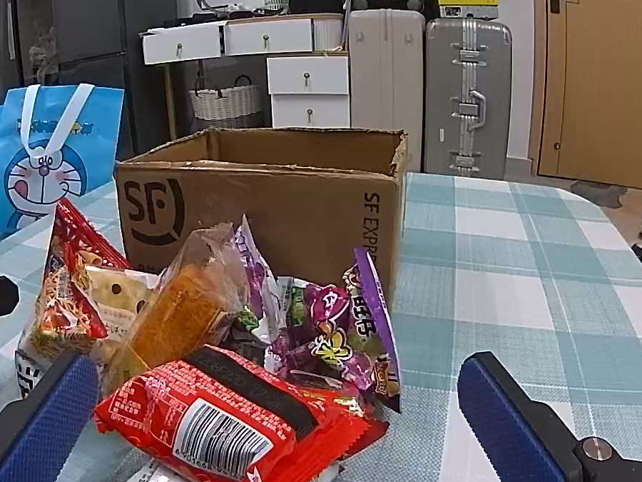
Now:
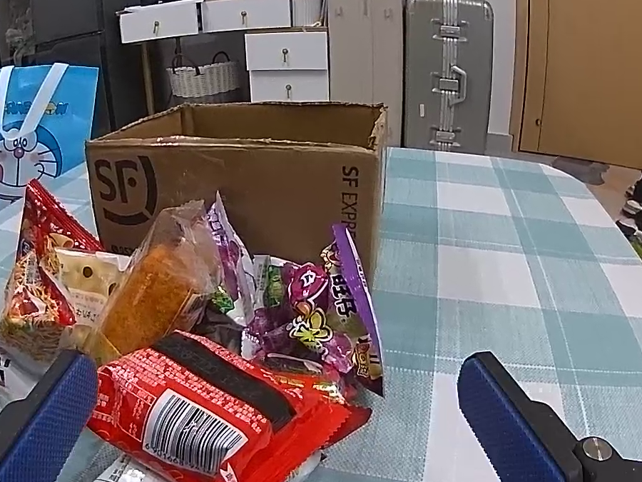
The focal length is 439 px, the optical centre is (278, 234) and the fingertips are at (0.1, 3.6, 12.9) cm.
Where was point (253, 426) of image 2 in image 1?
[279, 434]
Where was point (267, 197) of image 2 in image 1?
[291, 221]
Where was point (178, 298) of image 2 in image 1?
[207, 315]
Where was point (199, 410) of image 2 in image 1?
[228, 418]
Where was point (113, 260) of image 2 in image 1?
[141, 279]
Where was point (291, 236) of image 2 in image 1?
[314, 258]
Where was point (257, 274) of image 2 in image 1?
[280, 295]
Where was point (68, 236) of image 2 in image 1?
[96, 253]
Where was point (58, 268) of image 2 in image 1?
[88, 284]
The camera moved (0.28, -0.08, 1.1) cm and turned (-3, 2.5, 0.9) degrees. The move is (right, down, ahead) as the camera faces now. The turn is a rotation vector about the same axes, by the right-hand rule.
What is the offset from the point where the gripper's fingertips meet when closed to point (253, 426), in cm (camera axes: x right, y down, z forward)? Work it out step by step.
Match in image 1: (279, 434)
Lens distortion: significant, but it mostly cancels in the depth
Without the rotation = (279, 434) rotated by (3, -2.5, -0.9) degrees = (263, 407)
Shift in y = 407 − 426 = -19 px
Pixels from centre = 407 − 234 = 173 px
Depth = (focal length × move down − pixels from centre × move ahead) / shift = (439 × (-0.08) − 173 × 1.1) / (-19) = (-35.12 − 190.3) / (-19) = -225.42 / (-19) = 11.9 cm
Right of the camera ≈ -0.7 cm
Down from the camera ≈ 5.5 cm
Offset = (right, down, depth) − fingertips = (-0.7, 5.5, 11.9) − (0.1, 3.6, 12.9) = (-0.8, 1.9, -1.0) cm
Would closing now pinch that exact spot? maybe
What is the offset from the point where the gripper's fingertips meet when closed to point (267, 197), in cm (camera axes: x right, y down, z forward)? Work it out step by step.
Match in image 1: (291, 221)
Lens distortion: small
Without the rotation = (291, 221) rotated by (3, -2.5, -0.9) degrees = (271, 198)
Shift in x = 271 − 267 = 4 px, too small to triangulate
Depth ≈ 26.2 cm
Right of the camera = (x − centre x) × depth / focal length = (267 − 278) × 26.2 / 439 = -0.7 cm
Down from the camera = (y − centre y) × depth / focal length = (197 − 234) × 26.2 / 439 = -2.2 cm
Offset = (right, down, depth) − fingertips = (-0.7, -2.2, 26.2) − (0.1, 3.6, 12.9) = (-0.8, -5.8, 13.3) cm
Would closing now pinch that exact spot? no
